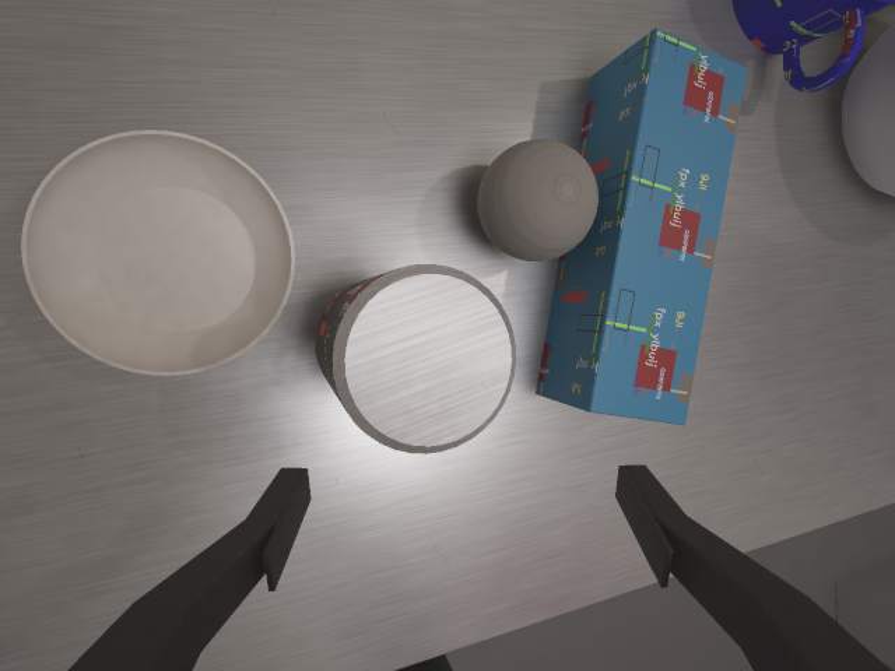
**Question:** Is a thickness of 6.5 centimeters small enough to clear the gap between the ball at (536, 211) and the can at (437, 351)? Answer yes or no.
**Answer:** No.

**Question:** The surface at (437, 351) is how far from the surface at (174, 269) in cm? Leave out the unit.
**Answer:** 15.4

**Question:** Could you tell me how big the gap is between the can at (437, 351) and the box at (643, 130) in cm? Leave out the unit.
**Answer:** 6.9

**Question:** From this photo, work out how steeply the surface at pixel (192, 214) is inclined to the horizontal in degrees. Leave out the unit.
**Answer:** 0

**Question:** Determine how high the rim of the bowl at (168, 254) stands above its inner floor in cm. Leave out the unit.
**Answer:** 2.6

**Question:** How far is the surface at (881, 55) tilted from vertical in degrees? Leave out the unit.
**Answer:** 19

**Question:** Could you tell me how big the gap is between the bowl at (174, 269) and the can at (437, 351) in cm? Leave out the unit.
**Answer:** 2.0

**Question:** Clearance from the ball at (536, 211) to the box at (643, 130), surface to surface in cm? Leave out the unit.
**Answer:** 0.5

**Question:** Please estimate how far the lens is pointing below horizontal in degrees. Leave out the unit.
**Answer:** 72

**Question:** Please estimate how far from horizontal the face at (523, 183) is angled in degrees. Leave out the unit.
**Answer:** 39

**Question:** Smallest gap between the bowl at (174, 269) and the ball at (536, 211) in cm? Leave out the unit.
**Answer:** 10.1

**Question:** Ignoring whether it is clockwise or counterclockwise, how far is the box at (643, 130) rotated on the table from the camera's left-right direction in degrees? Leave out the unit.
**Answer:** 79

